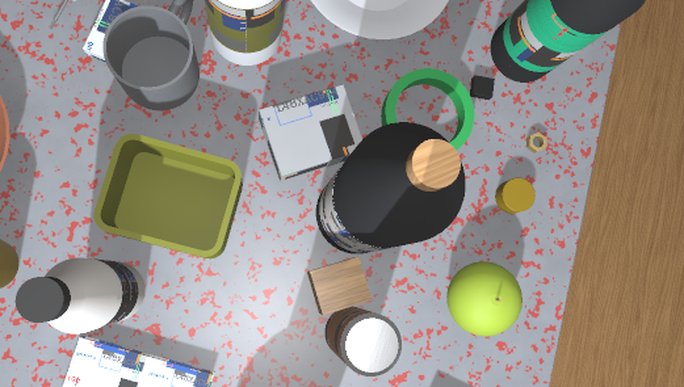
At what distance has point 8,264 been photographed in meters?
0.603

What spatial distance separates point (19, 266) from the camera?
646 mm

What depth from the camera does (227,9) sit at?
1.840 ft

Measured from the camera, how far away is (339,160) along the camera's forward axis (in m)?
0.681

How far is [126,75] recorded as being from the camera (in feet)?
2.228

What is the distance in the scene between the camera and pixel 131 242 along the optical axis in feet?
2.174

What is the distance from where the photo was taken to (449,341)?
2.272 feet

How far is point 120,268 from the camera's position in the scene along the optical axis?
0.583 m

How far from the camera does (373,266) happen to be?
0.692 metres
